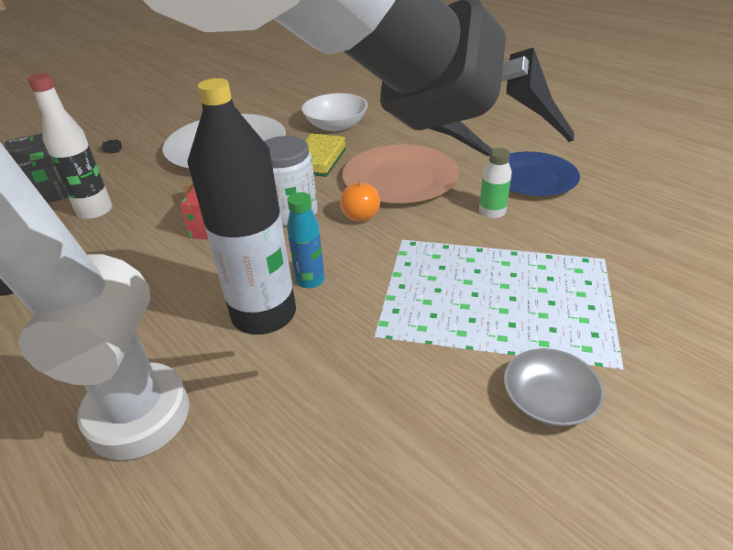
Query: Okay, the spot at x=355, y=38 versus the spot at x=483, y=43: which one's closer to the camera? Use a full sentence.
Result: The nearer to the camera, of the spot at x=355, y=38 and the spot at x=483, y=43, is the spot at x=355, y=38.
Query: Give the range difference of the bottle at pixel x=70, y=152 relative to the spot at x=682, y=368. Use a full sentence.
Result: The bottle at pixel x=70, y=152 sits deeper in the scene than the spot at x=682, y=368, by 22.2 cm.
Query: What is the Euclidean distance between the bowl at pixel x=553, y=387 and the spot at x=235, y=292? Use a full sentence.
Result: As the crow flies, the bowl at pixel x=553, y=387 to the spot at x=235, y=292 is 38.8 cm.
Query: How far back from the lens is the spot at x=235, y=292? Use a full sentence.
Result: In camera coordinates, the spot at x=235, y=292 has a depth of 67.7 cm.
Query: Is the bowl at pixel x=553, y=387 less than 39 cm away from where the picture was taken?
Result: No.
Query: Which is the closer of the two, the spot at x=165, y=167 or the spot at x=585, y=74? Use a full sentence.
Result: Measured from the camera, the closer of the spot at x=165, y=167 and the spot at x=585, y=74 is the spot at x=165, y=167.
